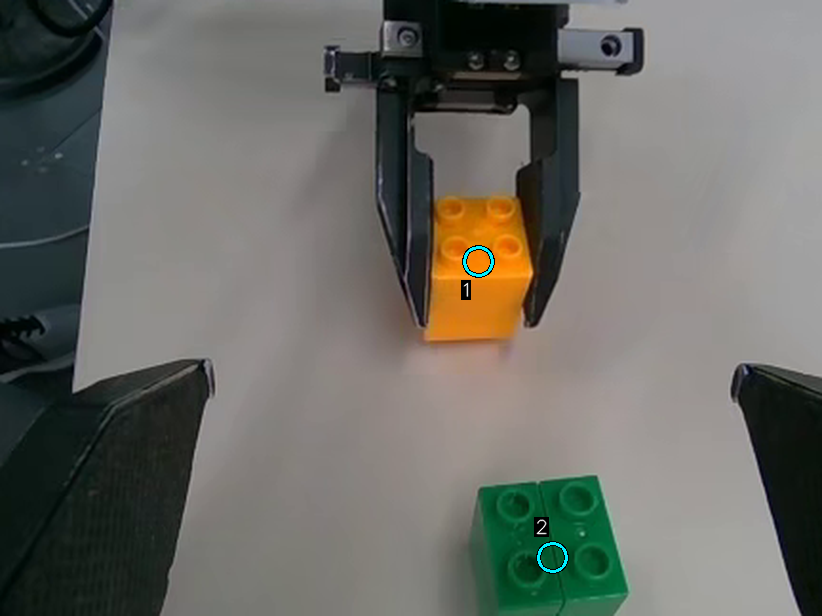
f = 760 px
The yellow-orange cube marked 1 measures three centimetres across.
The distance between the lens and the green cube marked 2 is seventeen centimetres.
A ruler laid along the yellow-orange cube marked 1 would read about four centimetres.
